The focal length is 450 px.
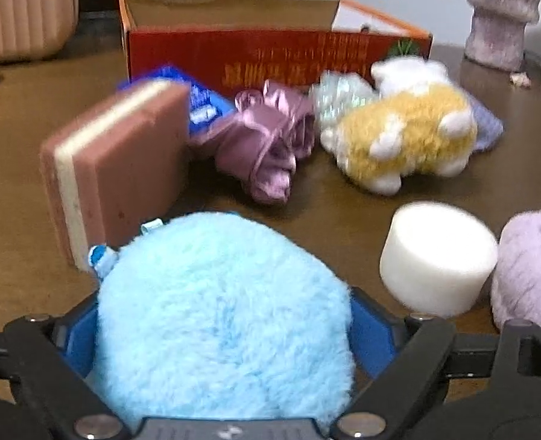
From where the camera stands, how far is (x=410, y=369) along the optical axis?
0.270 feet

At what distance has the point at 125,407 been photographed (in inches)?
3.86

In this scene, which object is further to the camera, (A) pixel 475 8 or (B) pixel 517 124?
(A) pixel 475 8

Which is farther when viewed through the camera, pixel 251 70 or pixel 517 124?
pixel 517 124

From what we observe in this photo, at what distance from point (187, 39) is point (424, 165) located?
229 millimetres

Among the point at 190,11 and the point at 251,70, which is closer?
the point at 251,70

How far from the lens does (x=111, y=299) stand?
4.73 inches

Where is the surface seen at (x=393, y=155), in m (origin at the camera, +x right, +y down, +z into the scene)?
(0.079, -0.040, 0.279)

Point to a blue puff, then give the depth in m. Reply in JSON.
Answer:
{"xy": [225, 318], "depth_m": 0.116}

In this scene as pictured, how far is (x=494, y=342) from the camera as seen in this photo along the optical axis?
0.096 metres

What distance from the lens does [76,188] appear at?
7.25 inches

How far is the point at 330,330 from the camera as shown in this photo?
12.6cm

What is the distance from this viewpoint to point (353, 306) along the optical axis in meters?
0.137

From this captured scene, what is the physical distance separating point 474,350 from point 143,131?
175 millimetres

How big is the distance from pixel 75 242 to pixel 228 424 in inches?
6.62

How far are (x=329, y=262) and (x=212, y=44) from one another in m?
0.241

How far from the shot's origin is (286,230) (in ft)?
0.862

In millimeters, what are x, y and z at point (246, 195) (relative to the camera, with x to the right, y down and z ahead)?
(-15, -16, 289)
